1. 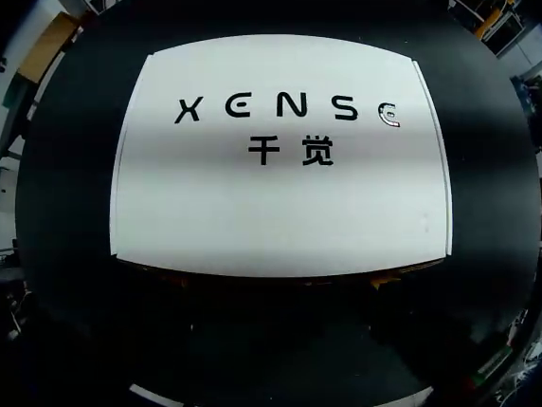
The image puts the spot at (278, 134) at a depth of 7.9 cm.
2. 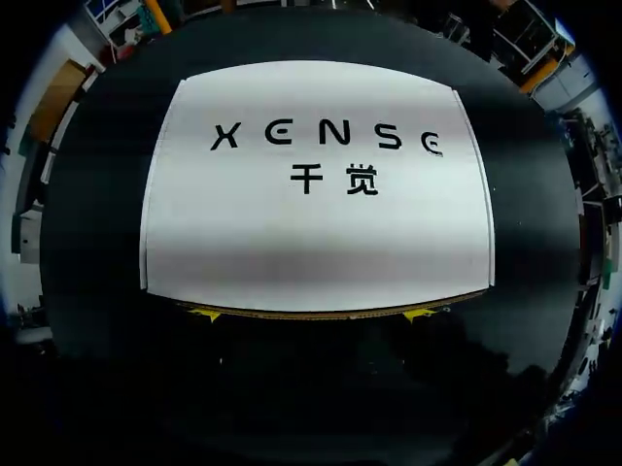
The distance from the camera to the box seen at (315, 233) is 7.6 cm.
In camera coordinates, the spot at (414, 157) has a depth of 8.1 cm.
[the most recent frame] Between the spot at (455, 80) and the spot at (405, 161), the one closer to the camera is the spot at (405, 161).
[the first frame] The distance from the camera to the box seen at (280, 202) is 7.6 cm.
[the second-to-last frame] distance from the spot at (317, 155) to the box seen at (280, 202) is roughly 2.5 cm
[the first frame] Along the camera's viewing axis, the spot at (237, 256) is 7.4 cm out.
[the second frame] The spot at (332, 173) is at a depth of 7.8 cm.
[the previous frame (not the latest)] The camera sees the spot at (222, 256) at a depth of 7.4 cm.
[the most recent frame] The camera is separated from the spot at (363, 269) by 7.5 cm.
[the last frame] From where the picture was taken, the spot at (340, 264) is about 7.4 cm away.
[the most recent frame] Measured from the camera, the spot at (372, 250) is 7.6 cm away.
